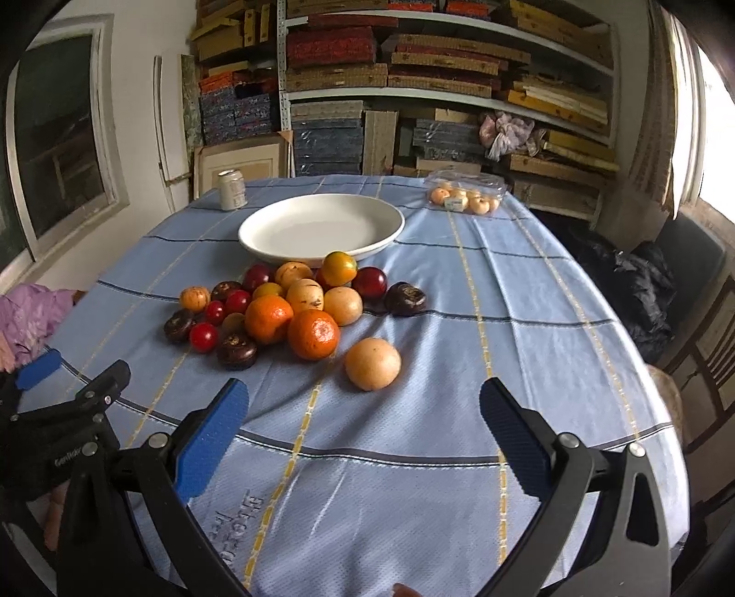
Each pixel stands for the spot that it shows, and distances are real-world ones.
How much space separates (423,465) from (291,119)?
1.624m

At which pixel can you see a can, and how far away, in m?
[231, 189], 0.540 m

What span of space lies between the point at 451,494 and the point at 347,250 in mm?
329

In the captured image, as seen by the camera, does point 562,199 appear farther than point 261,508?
Yes

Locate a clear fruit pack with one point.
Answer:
(466, 194)

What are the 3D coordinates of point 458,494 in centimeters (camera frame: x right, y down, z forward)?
(6.5, 13.2, 15.2)

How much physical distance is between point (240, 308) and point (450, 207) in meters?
0.457

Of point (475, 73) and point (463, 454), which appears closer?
point (463, 454)

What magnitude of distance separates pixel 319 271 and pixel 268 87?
1658 mm

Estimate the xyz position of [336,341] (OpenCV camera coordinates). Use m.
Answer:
(-0.023, 0.034, 0.247)

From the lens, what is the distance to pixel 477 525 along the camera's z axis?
13.1 centimetres

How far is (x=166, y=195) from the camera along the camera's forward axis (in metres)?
1.268

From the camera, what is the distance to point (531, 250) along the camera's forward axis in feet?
1.384

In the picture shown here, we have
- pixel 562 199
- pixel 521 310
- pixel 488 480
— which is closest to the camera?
pixel 488 480

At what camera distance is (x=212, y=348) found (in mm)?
252

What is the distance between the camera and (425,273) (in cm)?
36.4

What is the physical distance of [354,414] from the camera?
0.688 feet

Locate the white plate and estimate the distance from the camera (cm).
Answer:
[321, 226], 46.5 cm

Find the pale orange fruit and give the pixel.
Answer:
(372, 363)

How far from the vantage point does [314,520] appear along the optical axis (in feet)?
0.455

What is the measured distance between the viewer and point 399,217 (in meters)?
0.424
